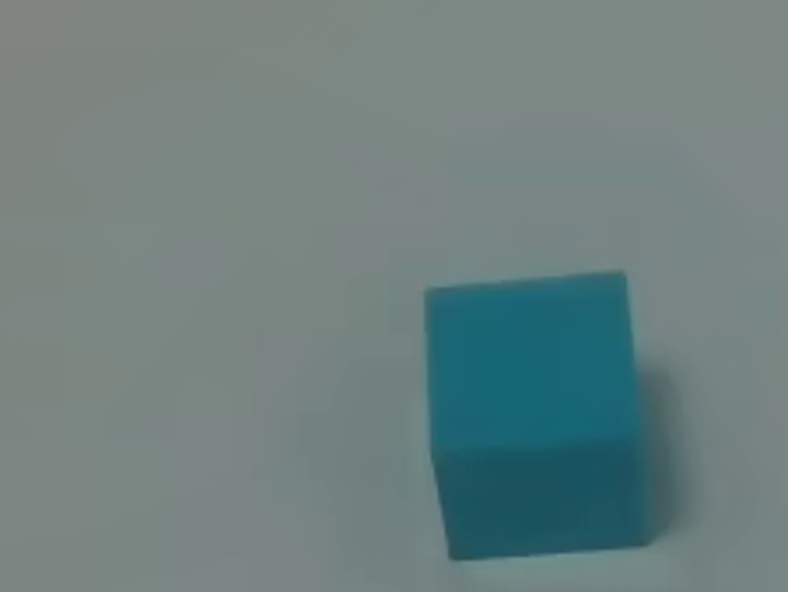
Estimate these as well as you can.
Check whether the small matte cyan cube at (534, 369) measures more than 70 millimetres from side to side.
nope
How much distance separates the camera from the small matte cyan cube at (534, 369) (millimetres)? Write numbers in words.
four hundred fourteen millimetres
